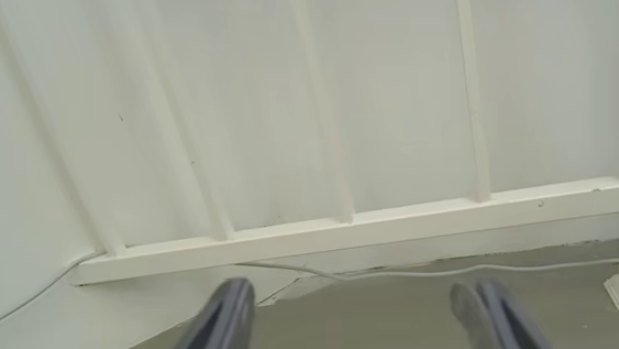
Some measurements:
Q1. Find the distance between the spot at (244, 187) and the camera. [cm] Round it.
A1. Approximately 102 centimetres.

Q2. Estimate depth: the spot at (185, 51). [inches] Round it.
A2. It's about 38 inches away.

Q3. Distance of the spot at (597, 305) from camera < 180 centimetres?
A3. yes

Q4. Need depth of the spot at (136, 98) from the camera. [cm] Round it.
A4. The camera is 91 centimetres from the spot at (136, 98).

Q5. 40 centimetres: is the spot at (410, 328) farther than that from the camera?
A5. yes

